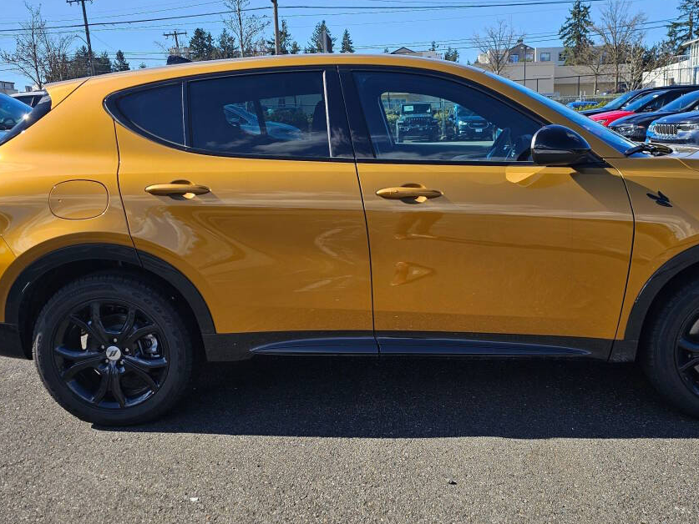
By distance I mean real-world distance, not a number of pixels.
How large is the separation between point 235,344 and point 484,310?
1219 millimetres

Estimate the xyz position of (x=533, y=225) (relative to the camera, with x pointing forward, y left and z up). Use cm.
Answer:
(308, -83, 16)

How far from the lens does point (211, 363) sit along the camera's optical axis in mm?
4542

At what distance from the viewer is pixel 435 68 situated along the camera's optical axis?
334 centimetres

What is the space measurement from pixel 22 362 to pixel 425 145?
302cm

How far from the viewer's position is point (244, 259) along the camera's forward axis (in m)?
3.28

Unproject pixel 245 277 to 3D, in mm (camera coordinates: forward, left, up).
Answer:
(3305, 486, -74)

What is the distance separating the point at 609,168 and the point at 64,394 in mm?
2844

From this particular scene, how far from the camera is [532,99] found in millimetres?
3275

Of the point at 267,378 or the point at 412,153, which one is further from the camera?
the point at 267,378

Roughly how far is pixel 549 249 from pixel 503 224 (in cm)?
24

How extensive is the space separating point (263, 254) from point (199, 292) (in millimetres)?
369

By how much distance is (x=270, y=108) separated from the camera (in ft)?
11.1

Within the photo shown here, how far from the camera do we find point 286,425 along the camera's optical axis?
347 centimetres

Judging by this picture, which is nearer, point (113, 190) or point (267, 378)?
point (113, 190)

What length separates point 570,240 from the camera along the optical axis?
3.07 metres

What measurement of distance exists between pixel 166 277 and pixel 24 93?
17.7 m

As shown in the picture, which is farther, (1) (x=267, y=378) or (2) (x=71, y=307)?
(1) (x=267, y=378)

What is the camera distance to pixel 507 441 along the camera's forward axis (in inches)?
125

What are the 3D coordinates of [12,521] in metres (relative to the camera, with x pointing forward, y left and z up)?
(2.78, 1.30, -1.01)

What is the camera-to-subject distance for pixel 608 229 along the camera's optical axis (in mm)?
3055
